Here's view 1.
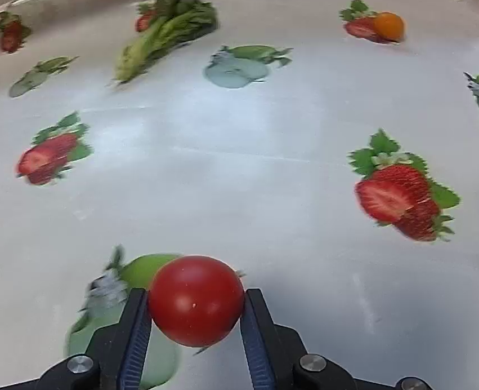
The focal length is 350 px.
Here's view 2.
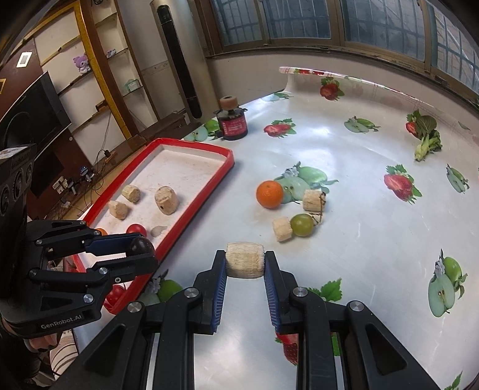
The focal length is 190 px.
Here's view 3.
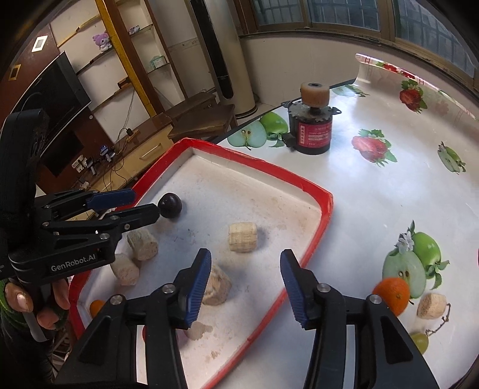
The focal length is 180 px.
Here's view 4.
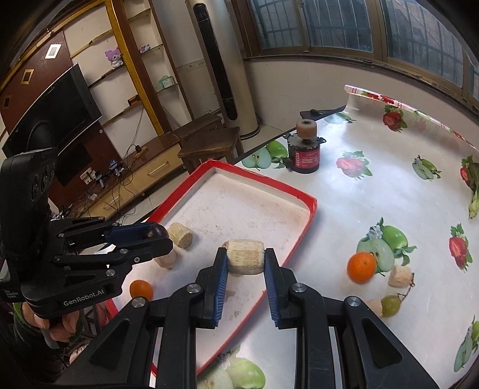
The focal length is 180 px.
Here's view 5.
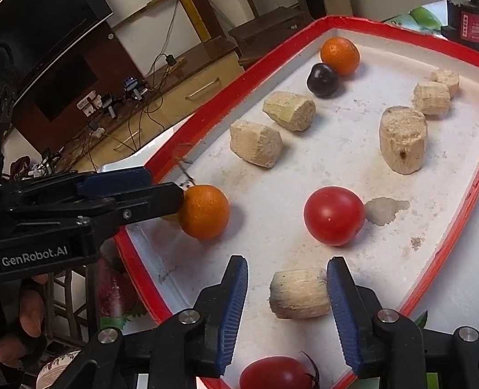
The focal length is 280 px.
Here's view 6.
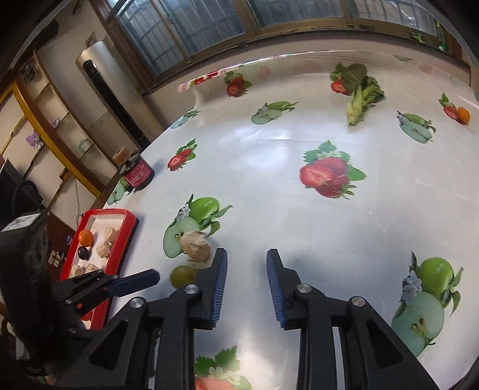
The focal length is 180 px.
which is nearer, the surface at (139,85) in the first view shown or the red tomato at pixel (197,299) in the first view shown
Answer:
red tomato at pixel (197,299) in the first view shown
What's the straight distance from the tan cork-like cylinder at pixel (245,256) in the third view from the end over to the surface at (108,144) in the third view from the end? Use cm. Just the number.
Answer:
210.0
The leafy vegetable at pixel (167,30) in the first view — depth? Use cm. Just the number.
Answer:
34.9
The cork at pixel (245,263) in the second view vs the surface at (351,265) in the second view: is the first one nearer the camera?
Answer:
Yes.
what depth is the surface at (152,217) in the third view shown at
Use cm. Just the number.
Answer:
14.9
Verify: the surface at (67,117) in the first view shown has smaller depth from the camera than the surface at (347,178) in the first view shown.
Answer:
No.
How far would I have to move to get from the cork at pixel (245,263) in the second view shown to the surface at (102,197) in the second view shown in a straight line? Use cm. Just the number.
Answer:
33.9
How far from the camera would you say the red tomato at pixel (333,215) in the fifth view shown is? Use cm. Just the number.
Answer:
13.3
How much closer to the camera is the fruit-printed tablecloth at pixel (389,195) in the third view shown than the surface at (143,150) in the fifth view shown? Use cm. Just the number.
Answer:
11.7
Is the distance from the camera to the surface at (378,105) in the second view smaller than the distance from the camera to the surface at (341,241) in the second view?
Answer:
No.
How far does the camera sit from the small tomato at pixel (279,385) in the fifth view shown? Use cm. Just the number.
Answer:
9.8
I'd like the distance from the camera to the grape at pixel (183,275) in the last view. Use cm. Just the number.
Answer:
16.4
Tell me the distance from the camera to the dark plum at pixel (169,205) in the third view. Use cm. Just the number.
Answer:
18.6
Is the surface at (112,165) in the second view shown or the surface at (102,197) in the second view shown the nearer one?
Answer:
surface at (102,197) in the second view shown
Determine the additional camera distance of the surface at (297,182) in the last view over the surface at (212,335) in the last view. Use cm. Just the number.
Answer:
6.5
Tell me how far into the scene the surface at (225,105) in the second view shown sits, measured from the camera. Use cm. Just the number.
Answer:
34.2
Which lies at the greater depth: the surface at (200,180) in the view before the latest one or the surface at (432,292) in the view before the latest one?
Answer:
surface at (200,180) in the view before the latest one
